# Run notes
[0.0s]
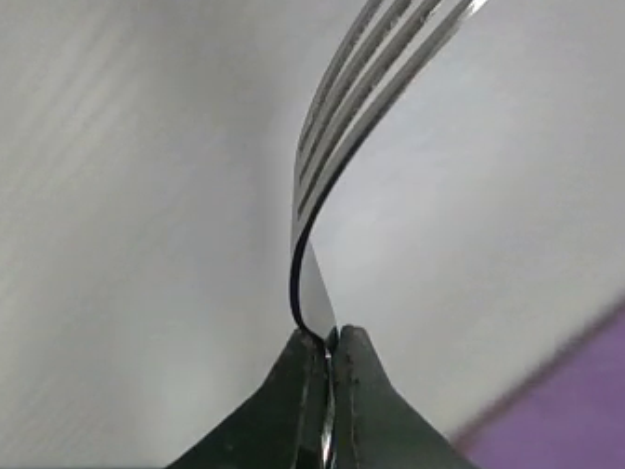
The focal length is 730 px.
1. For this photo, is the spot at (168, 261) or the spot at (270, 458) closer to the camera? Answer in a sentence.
Between the spot at (168, 261) and the spot at (270, 458), the one more in the foreground is the spot at (270, 458).
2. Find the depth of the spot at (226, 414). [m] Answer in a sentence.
Along the camera's viewing axis, the spot at (226, 414) is 0.232 m out.
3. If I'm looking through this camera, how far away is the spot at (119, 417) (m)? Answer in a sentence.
The range from the camera to the spot at (119, 417) is 0.226 m.
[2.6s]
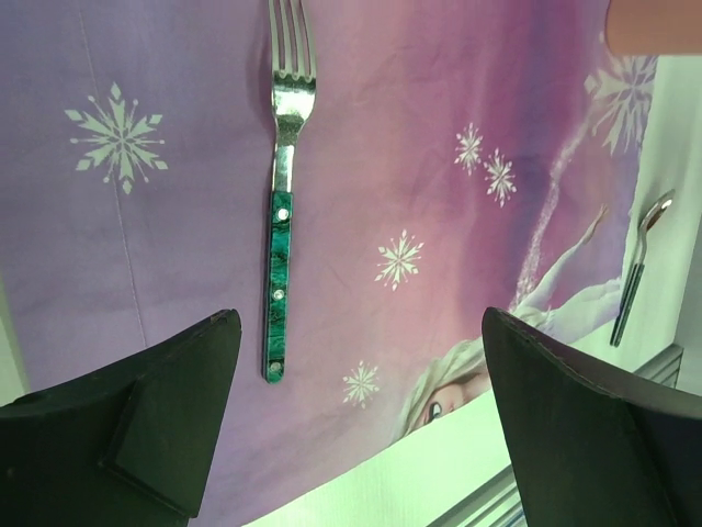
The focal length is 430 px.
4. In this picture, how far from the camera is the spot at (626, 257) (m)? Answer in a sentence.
The depth of the spot at (626, 257) is 0.530 m.
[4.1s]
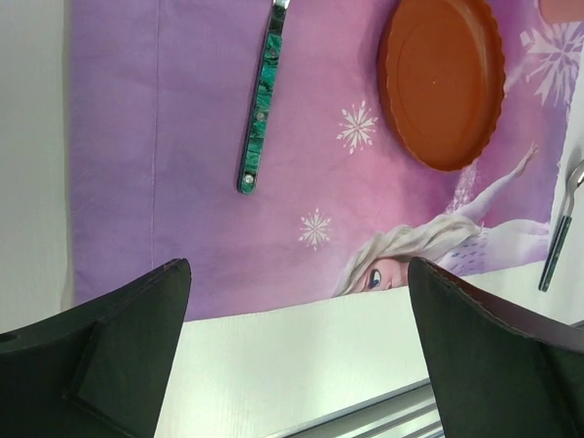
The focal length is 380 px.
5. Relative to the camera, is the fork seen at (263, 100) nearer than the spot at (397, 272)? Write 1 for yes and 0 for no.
1
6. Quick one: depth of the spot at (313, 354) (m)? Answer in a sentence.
Seen from the camera, the spot at (313, 354) lies at a depth of 0.356 m.
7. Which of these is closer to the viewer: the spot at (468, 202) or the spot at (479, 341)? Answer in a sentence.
Between the spot at (468, 202) and the spot at (479, 341), the one more in the foreground is the spot at (479, 341).
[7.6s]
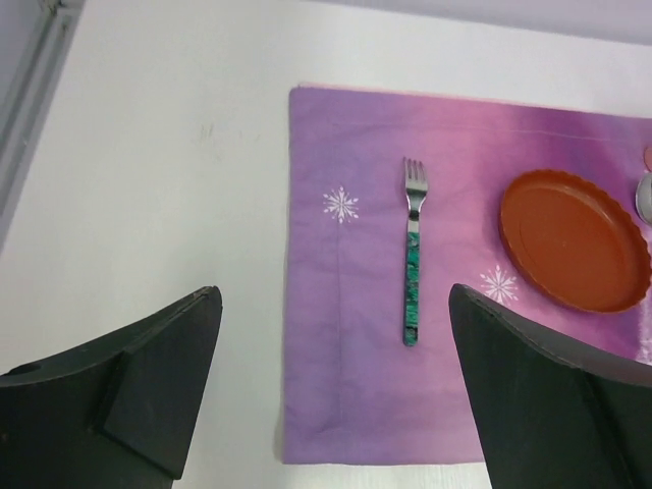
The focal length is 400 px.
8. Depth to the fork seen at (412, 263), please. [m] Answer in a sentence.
From where the picture was taken, the fork seen at (412, 263) is about 0.394 m away.
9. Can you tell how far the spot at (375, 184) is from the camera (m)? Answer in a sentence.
The distance from the camera to the spot at (375, 184) is 0.433 m.
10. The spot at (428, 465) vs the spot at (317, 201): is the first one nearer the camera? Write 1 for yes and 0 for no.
1
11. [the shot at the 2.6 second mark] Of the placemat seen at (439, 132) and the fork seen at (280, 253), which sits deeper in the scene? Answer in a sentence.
Between the placemat seen at (439, 132) and the fork seen at (280, 253), the greater distance from the camera belongs to the placemat.
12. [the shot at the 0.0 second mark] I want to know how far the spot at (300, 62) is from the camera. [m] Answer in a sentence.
The spot at (300, 62) lies at roughly 0.173 m from the camera.
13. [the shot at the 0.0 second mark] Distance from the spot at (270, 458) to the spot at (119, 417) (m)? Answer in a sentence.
The spot at (119, 417) and the spot at (270, 458) sit about 0.159 m from each other.
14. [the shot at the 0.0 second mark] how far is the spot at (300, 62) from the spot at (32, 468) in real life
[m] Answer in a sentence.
Measured point to point, the spot at (32, 468) and the spot at (300, 62) are 0.157 m apart.
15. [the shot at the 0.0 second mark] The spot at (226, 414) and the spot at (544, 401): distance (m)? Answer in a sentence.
The real-world distance between the spot at (226, 414) and the spot at (544, 401) is approximately 0.110 m.
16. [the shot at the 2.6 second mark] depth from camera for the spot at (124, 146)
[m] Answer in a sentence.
The spot at (124, 146) has a depth from the camera of 0.187 m.
